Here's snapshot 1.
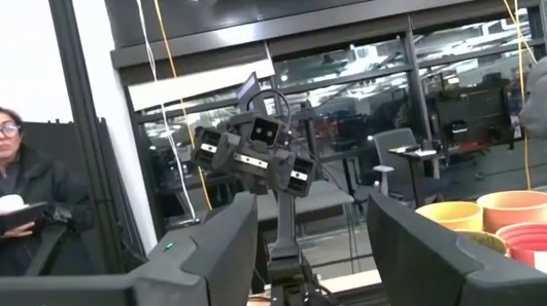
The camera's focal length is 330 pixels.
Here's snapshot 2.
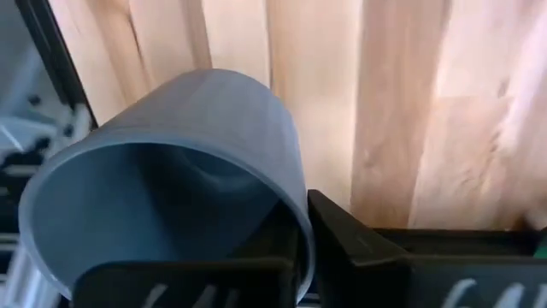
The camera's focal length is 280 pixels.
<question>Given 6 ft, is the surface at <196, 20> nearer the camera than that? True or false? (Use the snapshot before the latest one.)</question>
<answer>False</answer>
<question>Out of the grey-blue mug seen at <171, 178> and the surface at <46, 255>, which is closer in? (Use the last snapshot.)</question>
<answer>Going with the surface at <46, 255>.</answer>
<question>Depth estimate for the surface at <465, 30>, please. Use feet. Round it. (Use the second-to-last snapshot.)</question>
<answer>12 ft.</answer>
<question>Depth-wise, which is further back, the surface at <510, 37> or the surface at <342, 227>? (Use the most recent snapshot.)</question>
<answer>The surface at <510, 37>, I'd say.</answer>
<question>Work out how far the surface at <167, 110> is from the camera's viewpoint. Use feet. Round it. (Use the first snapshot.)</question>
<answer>Looks like 12 ft.</answer>
